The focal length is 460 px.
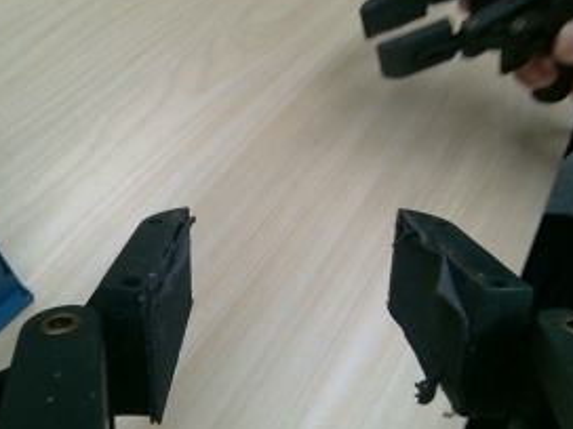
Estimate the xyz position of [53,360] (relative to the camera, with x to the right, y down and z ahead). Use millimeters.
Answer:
(-31, 20, 59)

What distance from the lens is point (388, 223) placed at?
295mm

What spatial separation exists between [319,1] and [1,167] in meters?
0.289

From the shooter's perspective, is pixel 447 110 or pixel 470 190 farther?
pixel 447 110

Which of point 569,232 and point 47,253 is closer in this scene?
point 47,253

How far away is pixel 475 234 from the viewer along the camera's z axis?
1.008ft

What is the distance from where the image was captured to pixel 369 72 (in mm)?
366

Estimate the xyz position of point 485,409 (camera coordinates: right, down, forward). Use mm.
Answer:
(33, 33, 78)

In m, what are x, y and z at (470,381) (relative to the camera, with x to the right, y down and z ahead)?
(0.030, 0.028, 0.077)

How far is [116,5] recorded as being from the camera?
33.8cm

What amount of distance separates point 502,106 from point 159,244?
1.215 feet

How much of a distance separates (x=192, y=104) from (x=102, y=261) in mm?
127

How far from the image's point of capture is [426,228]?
0.313ft

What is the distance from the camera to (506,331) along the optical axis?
75mm

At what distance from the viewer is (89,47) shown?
31.1cm

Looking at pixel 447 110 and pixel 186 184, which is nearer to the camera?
pixel 186 184

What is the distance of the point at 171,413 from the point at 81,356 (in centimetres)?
16.7

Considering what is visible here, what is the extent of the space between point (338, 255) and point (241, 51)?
0.176 metres

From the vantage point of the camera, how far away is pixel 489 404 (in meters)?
0.078

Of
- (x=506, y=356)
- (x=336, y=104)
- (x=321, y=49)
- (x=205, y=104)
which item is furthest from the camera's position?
(x=321, y=49)

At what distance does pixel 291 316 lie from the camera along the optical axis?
247 millimetres

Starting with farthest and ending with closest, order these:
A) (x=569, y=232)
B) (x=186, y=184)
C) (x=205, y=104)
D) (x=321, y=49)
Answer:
(x=569, y=232), (x=321, y=49), (x=205, y=104), (x=186, y=184)

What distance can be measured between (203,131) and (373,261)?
13.6cm
